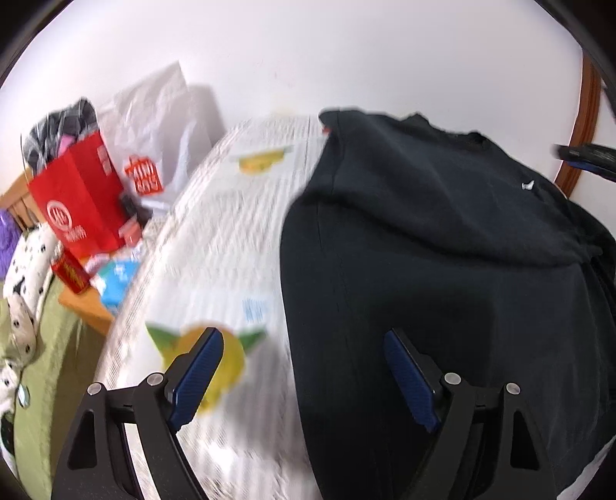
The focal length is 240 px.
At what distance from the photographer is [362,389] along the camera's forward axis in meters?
0.115

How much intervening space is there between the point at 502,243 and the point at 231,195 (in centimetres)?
27.4

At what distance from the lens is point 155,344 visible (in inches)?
5.20

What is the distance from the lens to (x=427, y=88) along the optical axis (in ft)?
1.090

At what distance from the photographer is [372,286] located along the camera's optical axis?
0.156 metres

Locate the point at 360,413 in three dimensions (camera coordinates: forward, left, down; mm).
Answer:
(107, -30, 79)

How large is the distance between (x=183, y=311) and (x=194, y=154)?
15.21 inches

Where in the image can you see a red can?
(71, 271)

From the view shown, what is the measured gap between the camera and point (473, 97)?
12.37 inches

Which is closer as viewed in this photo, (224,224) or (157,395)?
(157,395)

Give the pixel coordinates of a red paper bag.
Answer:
[77, 200]

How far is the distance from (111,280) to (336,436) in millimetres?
402

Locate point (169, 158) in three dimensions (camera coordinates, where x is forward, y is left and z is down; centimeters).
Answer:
(37.5, 26.0, -20.6)

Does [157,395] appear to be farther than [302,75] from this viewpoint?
No

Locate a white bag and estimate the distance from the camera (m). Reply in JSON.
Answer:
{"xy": [154, 127], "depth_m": 0.317}

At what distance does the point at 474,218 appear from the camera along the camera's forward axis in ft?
0.612

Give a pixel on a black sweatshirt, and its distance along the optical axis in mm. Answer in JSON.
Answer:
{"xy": [443, 246], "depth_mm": 173}

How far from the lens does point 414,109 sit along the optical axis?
1.228 ft

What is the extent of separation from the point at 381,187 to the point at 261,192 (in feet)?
0.384

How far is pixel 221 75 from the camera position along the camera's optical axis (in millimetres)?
346

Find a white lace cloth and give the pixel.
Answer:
(231, 239)

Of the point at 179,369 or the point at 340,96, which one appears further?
the point at 340,96
